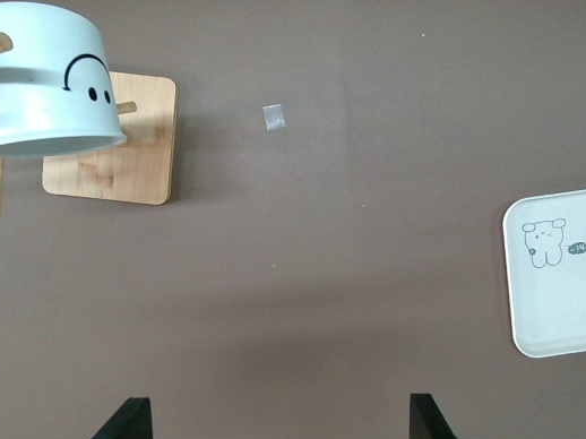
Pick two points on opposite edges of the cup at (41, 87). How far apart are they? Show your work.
Actual size ≈ 10.5 cm
Edges: (24, 2), (55, 155)
Apparent size = √((55 − 24)² + (155 − 2)²) = 156 px
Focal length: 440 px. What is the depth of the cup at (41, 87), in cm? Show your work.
Depth = focal length × actual size ÷ apparent size = 440 × 10.5 ÷ 156 = 29.6 cm
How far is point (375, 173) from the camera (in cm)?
57.1
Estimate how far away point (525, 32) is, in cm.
55.8
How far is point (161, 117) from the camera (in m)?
0.550
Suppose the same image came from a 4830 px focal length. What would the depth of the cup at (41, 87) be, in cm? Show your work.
Depth = focal length × actual size ÷ apparent size = 4830 × 10.5 ÷ 156 = 325.1 cm
